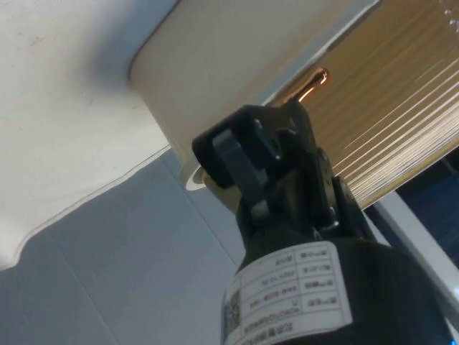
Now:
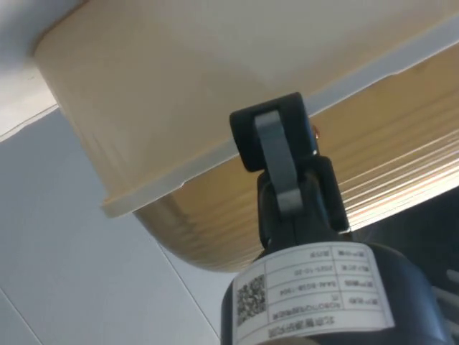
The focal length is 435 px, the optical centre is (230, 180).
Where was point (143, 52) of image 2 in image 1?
[198, 46]
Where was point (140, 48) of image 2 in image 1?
[196, 44]
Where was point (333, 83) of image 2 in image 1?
[329, 25]
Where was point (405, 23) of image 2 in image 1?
out of view
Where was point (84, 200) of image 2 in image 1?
[196, 270]
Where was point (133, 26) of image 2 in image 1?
[190, 30]
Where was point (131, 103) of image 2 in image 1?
[193, 85]
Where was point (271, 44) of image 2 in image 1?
[282, 13]
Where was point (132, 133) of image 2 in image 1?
[195, 108]
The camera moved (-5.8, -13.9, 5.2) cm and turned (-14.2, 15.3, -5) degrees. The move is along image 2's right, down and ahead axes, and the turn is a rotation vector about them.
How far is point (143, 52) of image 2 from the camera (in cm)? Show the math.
Match in image 1: (198, 46)
Lens distortion: small
With the camera's turn undone = (198, 46) rotated by (14.2, -15.3, 5) degrees = (83, -106)
Parallax in y = -106 - 52 = -158 px
Pixels from centre = -106 - 180 = -286 px
Depth = (focal length × move down - pixels from centre × move ahead) / parallax = (435 × (-13.9) - (-286) × 5.2) / (-158) = (-6046.5 - (-1487.2)) / (-158) = -4559.3 / (-158) = 28.9 cm
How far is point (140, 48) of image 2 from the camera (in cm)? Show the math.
Match in image 1: (196, 44)
Lens distortion: small
With the camera's turn undone = (196, 44) rotated by (14.2, -15.3, 5) degrees = (81, -109)
Parallax in y = -109 - 48 = -157 px
Pixels from centre = -109 - 180 = -289 px
Depth = (focal length × move down - pixels from centre × move ahead) / parallax = (435 × (-13.9) - (-289) × 5.2) / (-157) = (-6046.5 - (-1502.8)) / (-157) = -4543.7 / (-157) = 28.9 cm
